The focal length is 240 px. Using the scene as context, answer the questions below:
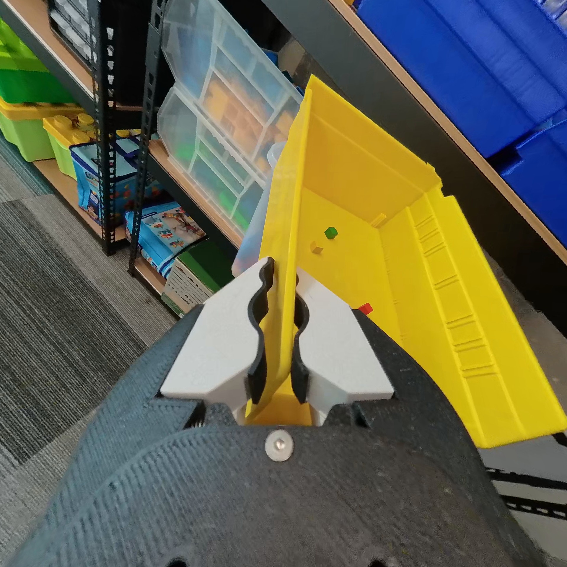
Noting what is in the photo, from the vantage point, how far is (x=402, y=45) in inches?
12.26

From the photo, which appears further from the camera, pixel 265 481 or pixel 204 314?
pixel 204 314

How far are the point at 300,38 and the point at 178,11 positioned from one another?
273 millimetres

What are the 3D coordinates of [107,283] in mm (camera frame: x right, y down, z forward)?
(-782, 1, 1059)

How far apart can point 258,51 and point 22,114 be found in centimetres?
107.9

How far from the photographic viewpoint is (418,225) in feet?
1.032

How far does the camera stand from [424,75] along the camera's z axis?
0.313 metres

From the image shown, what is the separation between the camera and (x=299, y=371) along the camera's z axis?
0.072 m

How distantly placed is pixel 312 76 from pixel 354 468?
29.8 centimetres

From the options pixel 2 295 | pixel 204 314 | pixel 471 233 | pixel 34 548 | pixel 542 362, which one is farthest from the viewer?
pixel 2 295

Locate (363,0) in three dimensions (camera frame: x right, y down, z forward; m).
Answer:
(0.105, -0.371, 0.312)

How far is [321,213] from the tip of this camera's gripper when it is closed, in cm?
18.2

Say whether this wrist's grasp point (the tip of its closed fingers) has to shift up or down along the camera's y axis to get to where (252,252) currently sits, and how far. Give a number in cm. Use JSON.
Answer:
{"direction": "up", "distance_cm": 5.1}

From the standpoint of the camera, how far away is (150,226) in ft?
3.348

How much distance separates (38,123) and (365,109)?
1.301 metres

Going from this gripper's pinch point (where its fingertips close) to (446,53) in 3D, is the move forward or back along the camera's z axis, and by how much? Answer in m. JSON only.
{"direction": "forward", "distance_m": 0.139}

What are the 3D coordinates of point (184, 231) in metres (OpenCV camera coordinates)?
(-0.454, -0.238, 1.087)

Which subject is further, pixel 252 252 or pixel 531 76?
pixel 252 252

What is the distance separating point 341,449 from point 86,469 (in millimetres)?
53

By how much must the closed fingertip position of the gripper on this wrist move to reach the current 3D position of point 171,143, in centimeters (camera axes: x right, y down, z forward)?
(-28.9, -34.5, 46.0)

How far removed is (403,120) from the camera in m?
0.326

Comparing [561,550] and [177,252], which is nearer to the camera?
[561,550]

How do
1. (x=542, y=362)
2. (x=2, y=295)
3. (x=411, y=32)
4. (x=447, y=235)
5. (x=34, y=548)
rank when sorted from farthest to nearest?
(x=2, y=295), (x=542, y=362), (x=411, y=32), (x=447, y=235), (x=34, y=548)

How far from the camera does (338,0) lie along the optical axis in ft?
0.987

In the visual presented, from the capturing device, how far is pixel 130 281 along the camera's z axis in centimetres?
111.5

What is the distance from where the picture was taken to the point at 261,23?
753 millimetres

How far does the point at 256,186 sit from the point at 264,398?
0.520 metres
